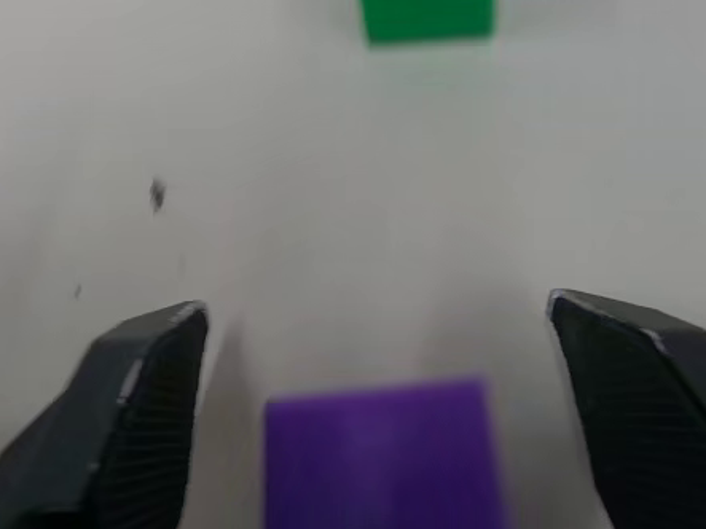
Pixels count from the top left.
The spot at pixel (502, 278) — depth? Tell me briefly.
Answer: Its depth is about 11.1 cm.
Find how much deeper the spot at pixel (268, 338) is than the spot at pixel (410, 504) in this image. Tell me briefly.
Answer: Depth difference is 3.4 cm.
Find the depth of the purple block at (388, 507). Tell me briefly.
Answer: Close to 7.7 cm.
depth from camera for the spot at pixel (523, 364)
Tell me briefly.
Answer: Estimated at 10.2 cm.
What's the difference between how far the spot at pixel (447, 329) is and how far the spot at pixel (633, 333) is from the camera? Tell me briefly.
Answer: 2.9 cm, approximately.
